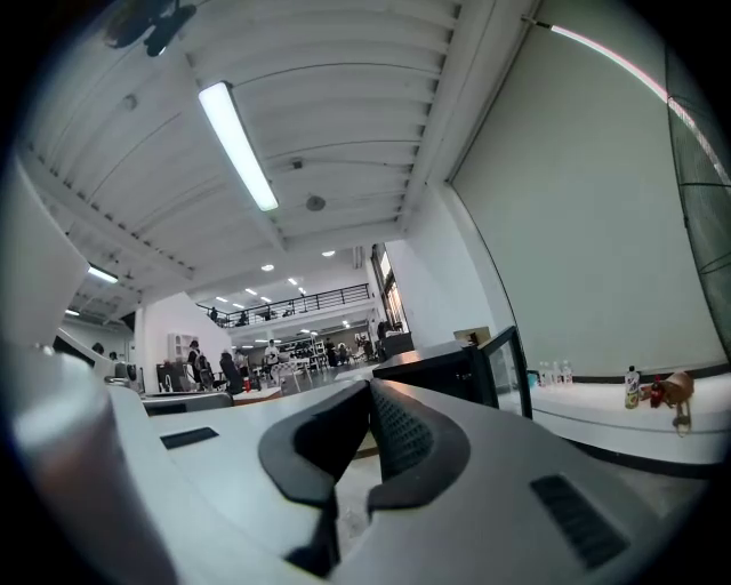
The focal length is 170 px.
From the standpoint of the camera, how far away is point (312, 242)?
9.516ft

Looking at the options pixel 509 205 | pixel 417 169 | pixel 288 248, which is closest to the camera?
pixel 509 205

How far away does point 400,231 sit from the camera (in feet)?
10.22

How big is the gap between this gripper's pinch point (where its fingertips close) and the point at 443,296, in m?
2.41

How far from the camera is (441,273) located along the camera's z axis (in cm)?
222.1

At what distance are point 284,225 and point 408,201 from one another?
199.5cm

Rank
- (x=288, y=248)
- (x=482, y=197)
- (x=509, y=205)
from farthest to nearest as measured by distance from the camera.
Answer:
(x=288, y=248)
(x=482, y=197)
(x=509, y=205)

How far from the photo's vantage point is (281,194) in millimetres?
1966

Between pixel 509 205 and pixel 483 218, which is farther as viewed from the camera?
pixel 483 218

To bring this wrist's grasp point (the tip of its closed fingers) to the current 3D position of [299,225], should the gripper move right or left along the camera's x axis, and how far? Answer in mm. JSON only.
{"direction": "left", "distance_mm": 1115}

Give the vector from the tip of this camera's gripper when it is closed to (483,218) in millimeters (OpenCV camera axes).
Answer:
(1229, -839, 1446)

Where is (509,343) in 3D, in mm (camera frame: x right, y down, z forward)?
(690, 246, 687)

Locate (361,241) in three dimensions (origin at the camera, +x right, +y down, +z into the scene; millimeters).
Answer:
(-119, -920, 3023)

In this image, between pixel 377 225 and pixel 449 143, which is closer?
pixel 449 143

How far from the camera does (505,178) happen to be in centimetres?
113.7

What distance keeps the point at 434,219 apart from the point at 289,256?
2.41 meters

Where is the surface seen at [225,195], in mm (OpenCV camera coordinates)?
(-1806, -1230, 1652)

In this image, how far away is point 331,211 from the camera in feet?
8.39

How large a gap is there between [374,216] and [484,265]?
2.05m

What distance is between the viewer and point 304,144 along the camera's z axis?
1.44m

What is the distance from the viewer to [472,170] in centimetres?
147.3

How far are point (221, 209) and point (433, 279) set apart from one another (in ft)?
10.43

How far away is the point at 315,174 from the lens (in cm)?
184.4

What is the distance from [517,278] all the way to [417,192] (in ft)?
5.72

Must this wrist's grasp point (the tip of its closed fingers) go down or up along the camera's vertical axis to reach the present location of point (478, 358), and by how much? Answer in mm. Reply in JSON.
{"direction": "down", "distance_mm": 169}

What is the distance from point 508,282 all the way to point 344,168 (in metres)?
2.26
